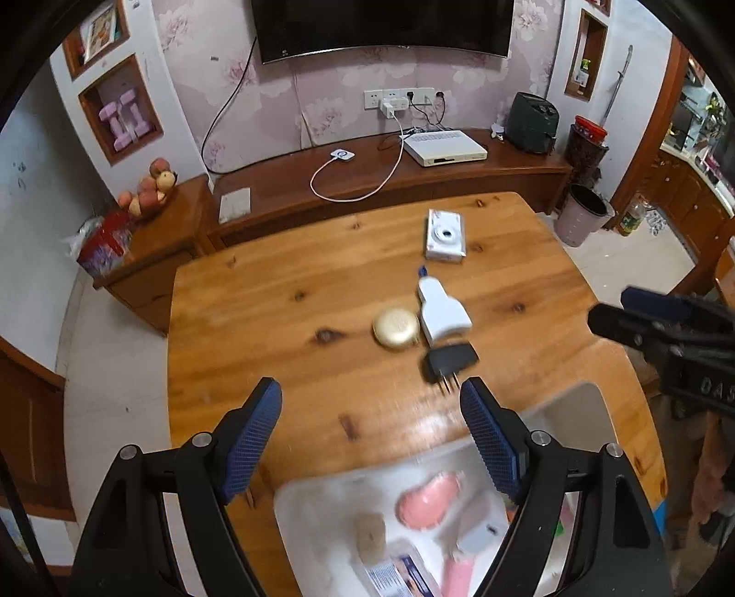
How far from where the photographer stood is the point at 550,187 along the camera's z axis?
1.202m

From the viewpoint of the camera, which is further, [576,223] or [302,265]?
[576,223]

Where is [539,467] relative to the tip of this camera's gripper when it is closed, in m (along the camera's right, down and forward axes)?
(0.048, 0.010, -0.072)

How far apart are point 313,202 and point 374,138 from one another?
51.6cm

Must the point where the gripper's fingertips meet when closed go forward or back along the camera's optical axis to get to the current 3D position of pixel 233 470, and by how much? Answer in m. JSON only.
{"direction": "back", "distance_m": 0.066}

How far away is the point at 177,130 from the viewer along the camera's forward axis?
2.347 ft

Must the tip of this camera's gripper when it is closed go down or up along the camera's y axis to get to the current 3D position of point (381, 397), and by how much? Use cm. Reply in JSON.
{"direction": "down", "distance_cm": 6.5}

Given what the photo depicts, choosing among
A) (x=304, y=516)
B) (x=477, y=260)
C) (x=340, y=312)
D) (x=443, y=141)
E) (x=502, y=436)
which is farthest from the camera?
(x=443, y=141)

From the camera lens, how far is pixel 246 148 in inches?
39.48

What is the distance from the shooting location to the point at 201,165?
0.888 metres

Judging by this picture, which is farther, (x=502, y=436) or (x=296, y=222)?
(x=296, y=222)

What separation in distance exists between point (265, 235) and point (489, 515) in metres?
1.045

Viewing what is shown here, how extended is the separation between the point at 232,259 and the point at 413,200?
2.736 feet

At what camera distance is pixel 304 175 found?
0.997 metres

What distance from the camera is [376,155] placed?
3.443 feet

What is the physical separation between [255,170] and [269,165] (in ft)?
0.223

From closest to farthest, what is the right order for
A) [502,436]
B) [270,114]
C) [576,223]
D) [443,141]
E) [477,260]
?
[502,436] → [477,260] → [270,114] → [443,141] → [576,223]

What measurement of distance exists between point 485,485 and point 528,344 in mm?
183

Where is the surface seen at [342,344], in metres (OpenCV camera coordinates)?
(-0.031, 0.045, 0.332)

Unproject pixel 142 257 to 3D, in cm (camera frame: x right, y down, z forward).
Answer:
(-72.6, -15.7, 68.2)

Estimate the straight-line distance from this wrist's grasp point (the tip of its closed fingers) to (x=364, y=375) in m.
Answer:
0.186

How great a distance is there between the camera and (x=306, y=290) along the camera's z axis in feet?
1.223

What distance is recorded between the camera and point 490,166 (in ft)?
3.337

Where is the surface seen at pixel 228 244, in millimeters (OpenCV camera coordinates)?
(-530, -234, 957)

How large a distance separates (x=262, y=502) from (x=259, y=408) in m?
0.238

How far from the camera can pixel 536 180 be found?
44.31 inches
